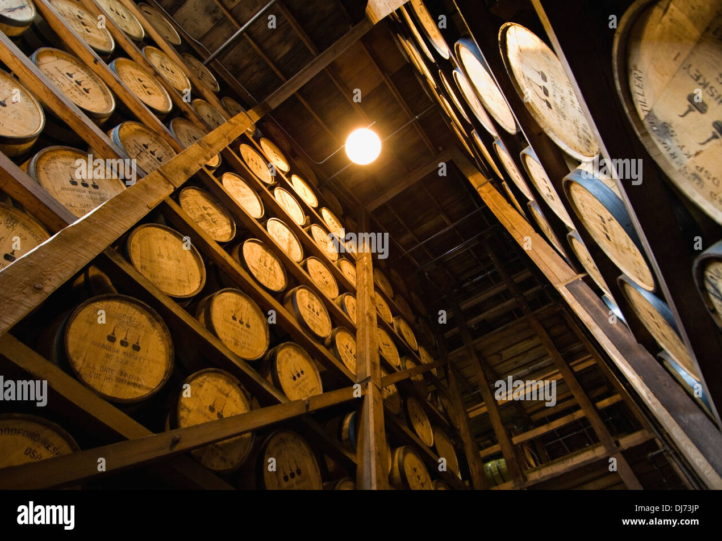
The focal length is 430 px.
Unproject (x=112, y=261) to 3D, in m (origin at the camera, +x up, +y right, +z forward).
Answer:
(0.05, -1.48, 2.54)

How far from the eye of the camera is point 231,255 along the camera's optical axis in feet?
13.1

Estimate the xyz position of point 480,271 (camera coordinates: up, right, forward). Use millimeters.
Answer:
(-13, 2500, 9011)

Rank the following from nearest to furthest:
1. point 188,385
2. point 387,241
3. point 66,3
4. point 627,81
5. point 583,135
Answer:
point 627,81
point 583,135
point 188,385
point 66,3
point 387,241

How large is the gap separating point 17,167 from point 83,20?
8.21ft

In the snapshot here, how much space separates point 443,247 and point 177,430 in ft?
24.1

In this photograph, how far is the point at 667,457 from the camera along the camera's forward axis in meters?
4.54

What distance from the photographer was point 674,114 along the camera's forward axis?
4.70 ft

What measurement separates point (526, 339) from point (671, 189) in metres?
5.95

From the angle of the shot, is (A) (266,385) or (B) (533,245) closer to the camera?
(A) (266,385)

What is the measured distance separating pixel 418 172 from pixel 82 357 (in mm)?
6627

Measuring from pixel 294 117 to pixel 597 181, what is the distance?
632 cm

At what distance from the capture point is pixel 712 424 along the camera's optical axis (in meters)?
2.45

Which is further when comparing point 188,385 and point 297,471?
point 297,471

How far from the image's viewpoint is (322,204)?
7199 mm

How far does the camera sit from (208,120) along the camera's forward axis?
5311 millimetres

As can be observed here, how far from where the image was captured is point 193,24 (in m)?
6.64

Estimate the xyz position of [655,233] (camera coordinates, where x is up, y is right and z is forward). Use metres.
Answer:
(0.15, 1.17, 1.71)

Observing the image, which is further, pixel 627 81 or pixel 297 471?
pixel 297 471

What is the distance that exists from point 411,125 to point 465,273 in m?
3.33

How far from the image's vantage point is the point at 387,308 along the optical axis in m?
6.62

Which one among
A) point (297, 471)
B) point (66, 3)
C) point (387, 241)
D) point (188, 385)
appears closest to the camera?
point (188, 385)

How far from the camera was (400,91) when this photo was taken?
24.3 feet
